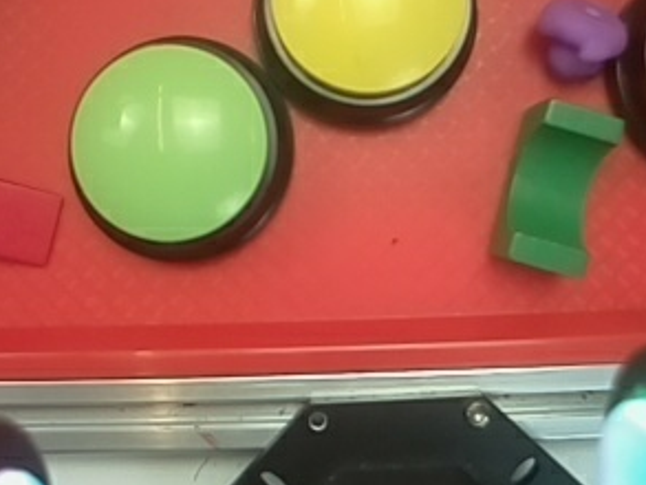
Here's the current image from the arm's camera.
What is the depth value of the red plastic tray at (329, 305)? 29.2 centimeters
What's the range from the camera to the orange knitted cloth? Orange knitted cloth not visible
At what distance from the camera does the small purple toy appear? 26.2 centimeters
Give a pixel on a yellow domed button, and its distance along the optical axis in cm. (367, 3), 25.4 centimeters
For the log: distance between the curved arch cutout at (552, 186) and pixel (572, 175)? 0.9 centimeters
